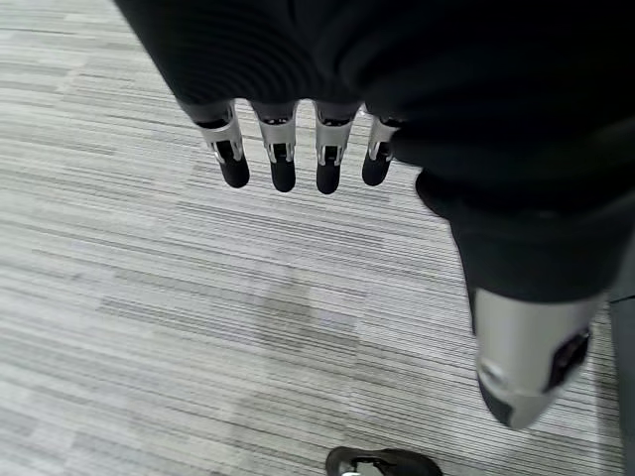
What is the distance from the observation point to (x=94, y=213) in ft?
2.417

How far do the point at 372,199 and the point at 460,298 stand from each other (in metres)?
0.292

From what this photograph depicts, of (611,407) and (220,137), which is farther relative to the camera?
(611,407)

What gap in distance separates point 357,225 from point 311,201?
126 mm

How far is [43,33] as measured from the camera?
1.033 m

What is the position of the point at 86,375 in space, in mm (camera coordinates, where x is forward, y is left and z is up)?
(590, 451, -228)

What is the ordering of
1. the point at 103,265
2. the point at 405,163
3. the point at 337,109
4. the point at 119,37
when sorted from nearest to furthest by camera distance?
1. the point at 405,163
2. the point at 337,109
3. the point at 103,265
4. the point at 119,37

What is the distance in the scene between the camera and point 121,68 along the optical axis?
37.08 inches

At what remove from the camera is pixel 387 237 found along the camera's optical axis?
688mm

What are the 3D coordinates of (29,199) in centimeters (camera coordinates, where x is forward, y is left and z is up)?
(76.0, 72.6, 13.9)

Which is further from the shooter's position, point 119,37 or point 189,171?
point 119,37

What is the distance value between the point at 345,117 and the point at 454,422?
23.26 inches

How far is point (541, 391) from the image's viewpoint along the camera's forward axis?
13.0cm

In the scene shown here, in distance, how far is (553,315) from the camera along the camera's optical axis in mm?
102

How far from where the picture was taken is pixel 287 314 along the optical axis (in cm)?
62.5

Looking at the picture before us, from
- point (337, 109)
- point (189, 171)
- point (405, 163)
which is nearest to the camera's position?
point (405, 163)

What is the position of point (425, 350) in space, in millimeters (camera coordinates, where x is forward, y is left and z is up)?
(590, -193, -180)

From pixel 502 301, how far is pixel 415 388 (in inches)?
20.47

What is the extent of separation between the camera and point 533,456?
20.39 inches

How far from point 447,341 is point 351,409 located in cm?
22.2

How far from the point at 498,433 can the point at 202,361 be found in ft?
1.790

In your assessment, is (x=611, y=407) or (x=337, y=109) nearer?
(x=337, y=109)

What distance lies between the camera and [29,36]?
3.382 feet
